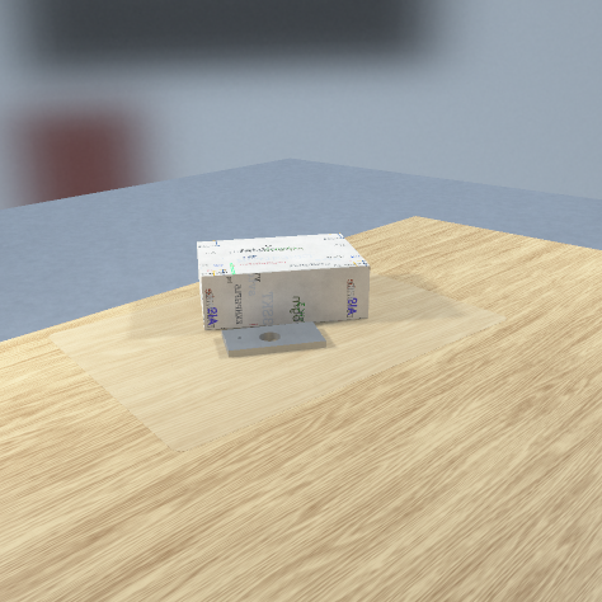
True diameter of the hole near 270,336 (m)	0.026 m
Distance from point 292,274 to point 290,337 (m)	0.083 m
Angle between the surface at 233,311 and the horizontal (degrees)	90 deg
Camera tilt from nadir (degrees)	69 deg
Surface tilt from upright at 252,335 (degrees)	89 deg
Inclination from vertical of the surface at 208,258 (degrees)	90 deg
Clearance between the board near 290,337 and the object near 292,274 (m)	0.017 m
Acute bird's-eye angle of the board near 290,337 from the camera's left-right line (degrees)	14 deg
